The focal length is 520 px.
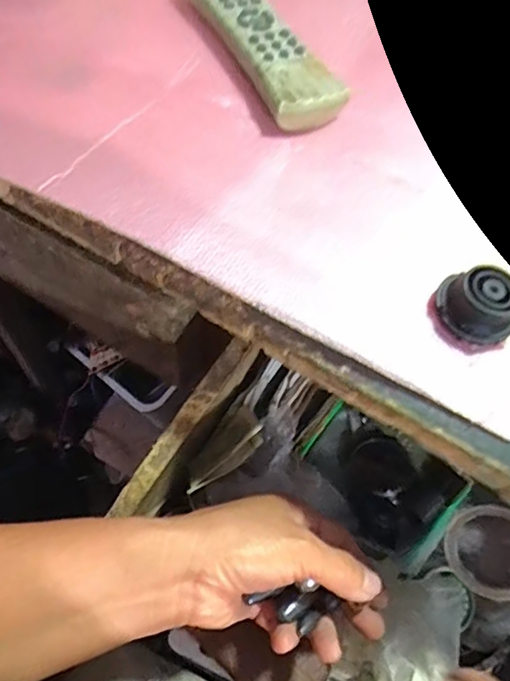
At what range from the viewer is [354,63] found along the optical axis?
0.372m

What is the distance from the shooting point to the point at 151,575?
24.8 cm

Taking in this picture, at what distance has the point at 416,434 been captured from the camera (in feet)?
0.820

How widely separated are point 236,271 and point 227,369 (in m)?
0.104

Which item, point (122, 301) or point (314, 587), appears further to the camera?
point (122, 301)

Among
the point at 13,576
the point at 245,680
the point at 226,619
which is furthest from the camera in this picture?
the point at 245,680

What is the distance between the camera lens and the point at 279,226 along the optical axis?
0.282 meters

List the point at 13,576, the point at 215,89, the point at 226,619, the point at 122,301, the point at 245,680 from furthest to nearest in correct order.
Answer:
1. the point at 122,301
2. the point at 215,89
3. the point at 245,680
4. the point at 226,619
5. the point at 13,576

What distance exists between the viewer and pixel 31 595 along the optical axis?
0.235 meters

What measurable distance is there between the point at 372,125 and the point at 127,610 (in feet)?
1.039

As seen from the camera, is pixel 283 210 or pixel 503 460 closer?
pixel 503 460

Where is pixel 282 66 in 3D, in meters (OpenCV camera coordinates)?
(0.016, -0.170, 0.332)

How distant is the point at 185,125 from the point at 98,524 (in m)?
0.238

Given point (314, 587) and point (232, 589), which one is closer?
point (232, 589)

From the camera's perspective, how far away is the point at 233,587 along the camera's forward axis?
0.844 feet

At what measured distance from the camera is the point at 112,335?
45.6 cm

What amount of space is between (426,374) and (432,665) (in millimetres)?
195

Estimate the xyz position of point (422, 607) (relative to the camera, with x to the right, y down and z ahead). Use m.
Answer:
(0.110, 0.176, 0.337)

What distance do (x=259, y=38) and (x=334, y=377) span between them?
232 millimetres

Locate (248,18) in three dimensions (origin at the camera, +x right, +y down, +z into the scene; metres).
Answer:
(-0.005, -0.213, 0.354)

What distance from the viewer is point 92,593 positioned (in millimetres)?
243

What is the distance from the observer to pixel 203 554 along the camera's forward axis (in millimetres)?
254

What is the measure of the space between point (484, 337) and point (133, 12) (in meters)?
0.335
